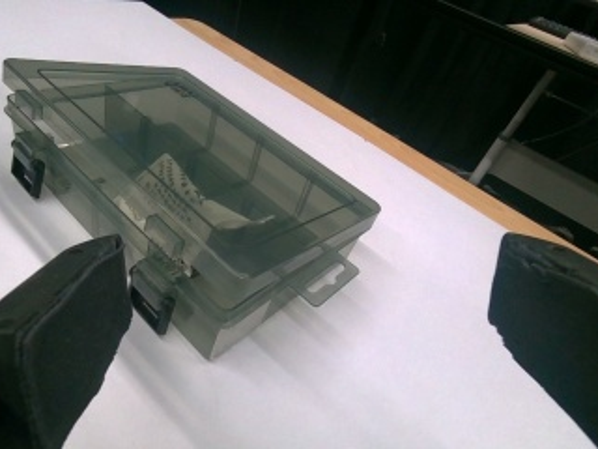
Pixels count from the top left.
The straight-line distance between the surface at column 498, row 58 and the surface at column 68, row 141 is 202 centimeters.
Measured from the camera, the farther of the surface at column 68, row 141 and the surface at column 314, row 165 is the surface at column 314, row 165.
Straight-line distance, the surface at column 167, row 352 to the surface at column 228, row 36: 154 centimeters.
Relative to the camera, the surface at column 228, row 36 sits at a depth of 151 centimeters.
